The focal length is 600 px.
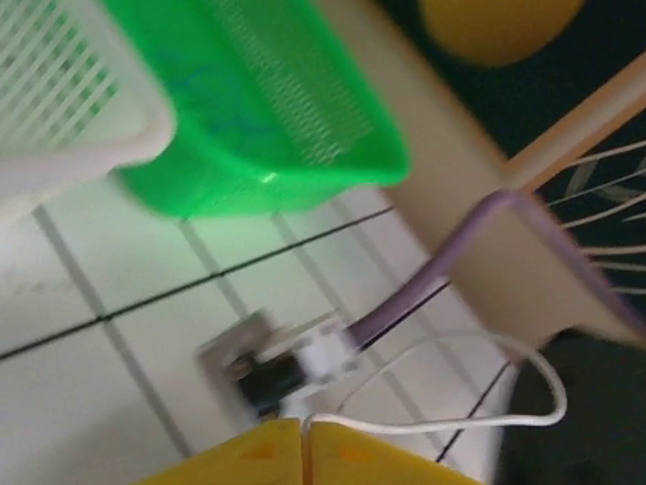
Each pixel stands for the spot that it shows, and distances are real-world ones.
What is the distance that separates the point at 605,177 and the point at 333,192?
11.99 inches

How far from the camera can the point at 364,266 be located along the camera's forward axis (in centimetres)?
55.4

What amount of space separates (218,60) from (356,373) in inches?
13.17

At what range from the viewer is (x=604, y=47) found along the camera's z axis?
59.6cm

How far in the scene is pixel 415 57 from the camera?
27.21 inches

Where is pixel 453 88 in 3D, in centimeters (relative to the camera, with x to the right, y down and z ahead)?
(14.5, -17.2, 67.8)

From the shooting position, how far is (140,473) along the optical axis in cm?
29.7

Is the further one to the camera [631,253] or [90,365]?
[631,253]

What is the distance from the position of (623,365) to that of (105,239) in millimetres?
299

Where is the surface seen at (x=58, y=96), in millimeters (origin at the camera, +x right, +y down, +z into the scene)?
(-146, -81, 323)

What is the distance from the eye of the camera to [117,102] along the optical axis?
309 mm

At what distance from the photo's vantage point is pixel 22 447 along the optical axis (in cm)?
26.6

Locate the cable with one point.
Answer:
[511, 420]

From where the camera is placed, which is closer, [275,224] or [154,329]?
[154,329]

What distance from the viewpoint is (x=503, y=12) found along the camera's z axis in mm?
636

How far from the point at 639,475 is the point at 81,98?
0.299 metres

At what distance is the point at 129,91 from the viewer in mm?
307

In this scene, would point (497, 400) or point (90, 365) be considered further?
point (497, 400)
